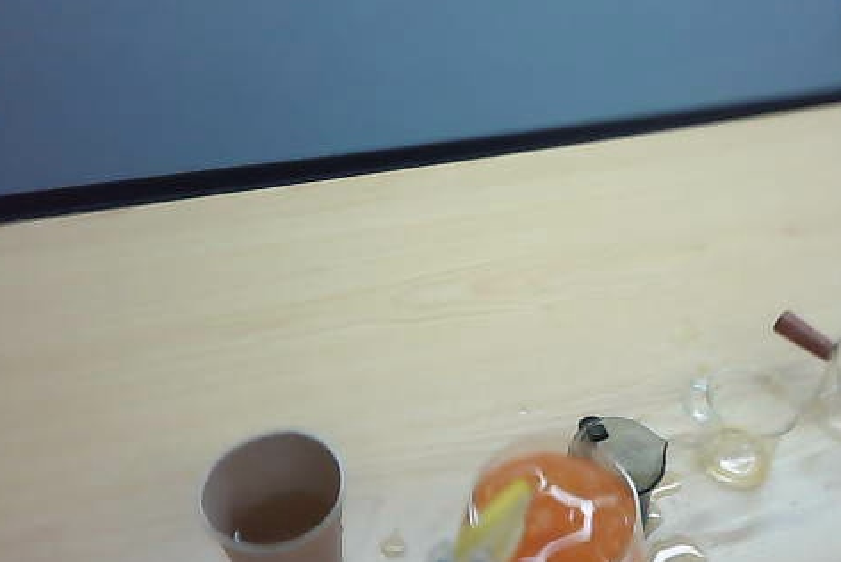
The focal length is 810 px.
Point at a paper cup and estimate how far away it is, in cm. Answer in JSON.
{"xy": [275, 489], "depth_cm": 47.1}
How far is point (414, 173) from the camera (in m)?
0.806
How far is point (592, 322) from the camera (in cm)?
66.1
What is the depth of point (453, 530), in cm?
51.6
